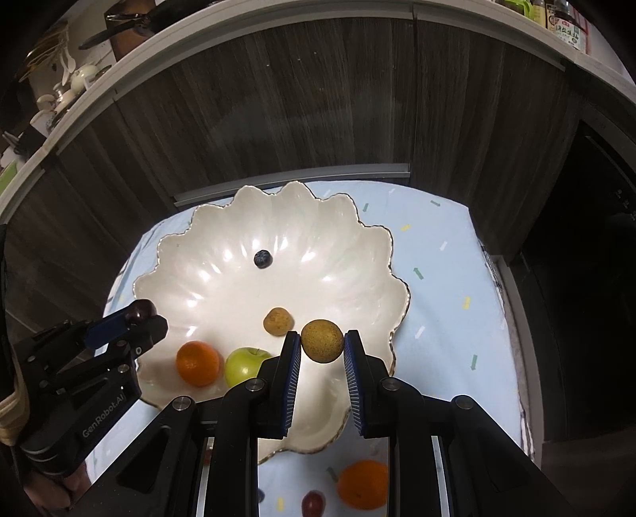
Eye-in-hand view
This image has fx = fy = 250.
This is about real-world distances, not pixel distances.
the spot at pixel (249, 206) / the spot at pixel (291, 303) distance: 13 centimetres
farther from lens, the spot at pixel (504, 366) or the spot at pixel (301, 208): The spot at pixel (301, 208)
camera depth of the spot at pixel (460, 201): 52 centimetres
distance from camera to the spot at pixel (449, 265): 25 centimetres
depth of the spot at pixel (291, 303): 26 centimetres
sensor-to-spot at pixel (194, 238) distance: 28 centimetres
the spot at pixel (249, 206) distance to camera: 28 centimetres
